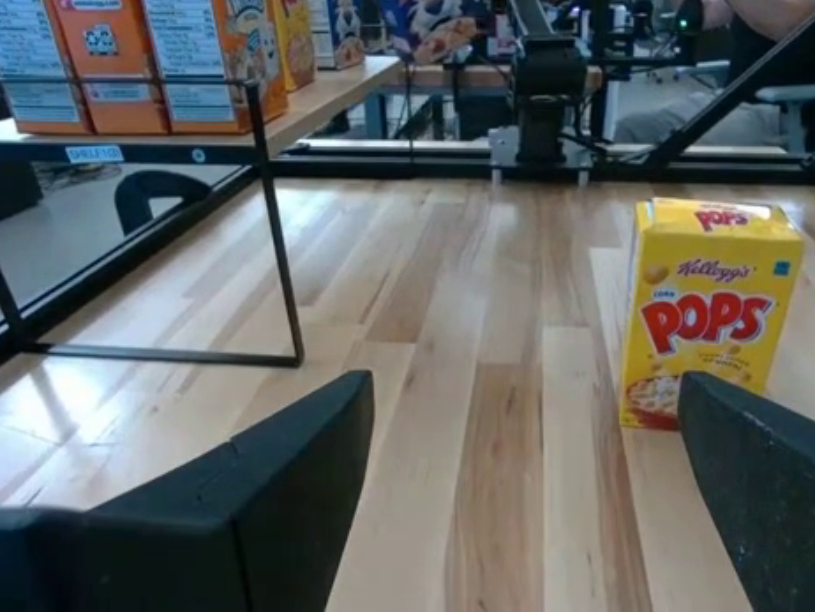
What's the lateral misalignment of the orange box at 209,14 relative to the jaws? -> 0.153 m left
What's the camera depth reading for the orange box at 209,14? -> 0.294 m
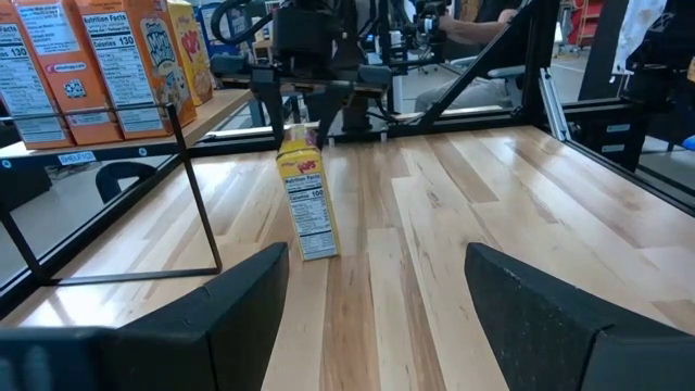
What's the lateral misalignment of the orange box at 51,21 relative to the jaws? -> 0.249 m left
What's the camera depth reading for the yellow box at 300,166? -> 0.333 m
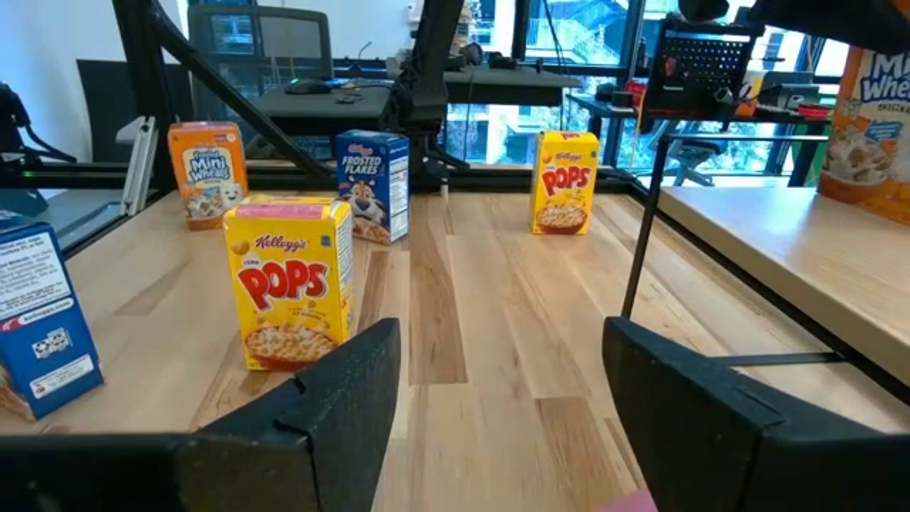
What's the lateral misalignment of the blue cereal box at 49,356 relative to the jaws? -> 0.271 m left
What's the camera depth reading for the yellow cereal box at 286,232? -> 0.296 m
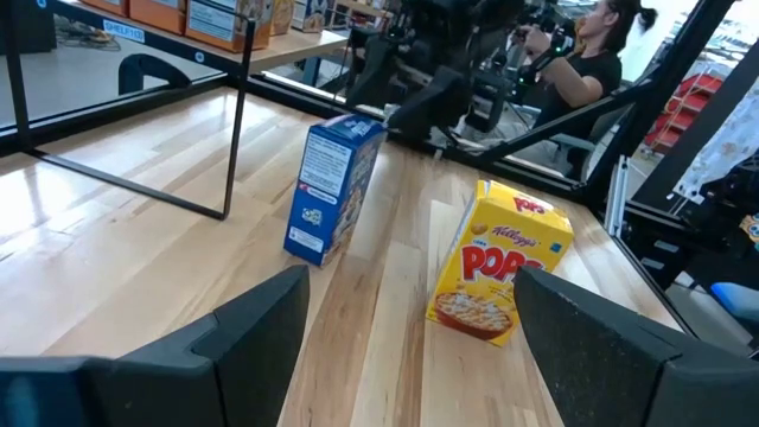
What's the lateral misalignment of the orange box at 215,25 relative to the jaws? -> 0.142 m left
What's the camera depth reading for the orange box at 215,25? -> 0.300 m
